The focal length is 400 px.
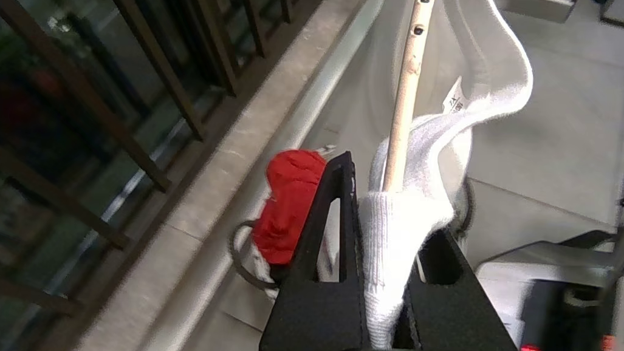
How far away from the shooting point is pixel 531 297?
0.680m

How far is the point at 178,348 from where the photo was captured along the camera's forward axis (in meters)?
0.888

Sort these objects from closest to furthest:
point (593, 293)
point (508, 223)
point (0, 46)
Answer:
point (0, 46) < point (593, 293) < point (508, 223)

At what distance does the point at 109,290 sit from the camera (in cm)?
73.0

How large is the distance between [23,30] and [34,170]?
0.192m

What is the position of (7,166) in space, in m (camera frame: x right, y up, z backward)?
(-0.405, 0.012, -0.545)

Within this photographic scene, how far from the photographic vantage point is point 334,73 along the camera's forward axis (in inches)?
46.42

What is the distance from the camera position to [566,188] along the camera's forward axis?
1.049m

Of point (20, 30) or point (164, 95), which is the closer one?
point (20, 30)

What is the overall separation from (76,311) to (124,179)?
24.3cm

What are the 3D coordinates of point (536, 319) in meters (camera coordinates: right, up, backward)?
(0.398, -0.256, -0.670)

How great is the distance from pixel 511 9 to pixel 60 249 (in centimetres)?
154.2

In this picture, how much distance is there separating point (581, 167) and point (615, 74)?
397 millimetres

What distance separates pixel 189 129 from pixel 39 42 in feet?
1.102

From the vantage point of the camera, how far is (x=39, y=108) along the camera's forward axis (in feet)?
1.906

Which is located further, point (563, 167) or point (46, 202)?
point (563, 167)

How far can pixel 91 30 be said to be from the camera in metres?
0.605

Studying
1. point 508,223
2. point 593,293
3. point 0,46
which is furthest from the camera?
point 508,223

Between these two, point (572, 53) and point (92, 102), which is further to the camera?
point (572, 53)

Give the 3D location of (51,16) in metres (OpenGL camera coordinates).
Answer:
(-0.351, 0.216, -0.553)

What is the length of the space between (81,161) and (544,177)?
1111 millimetres

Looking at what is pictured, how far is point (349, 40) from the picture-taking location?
3.932 ft

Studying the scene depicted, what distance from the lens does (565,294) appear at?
2.302ft
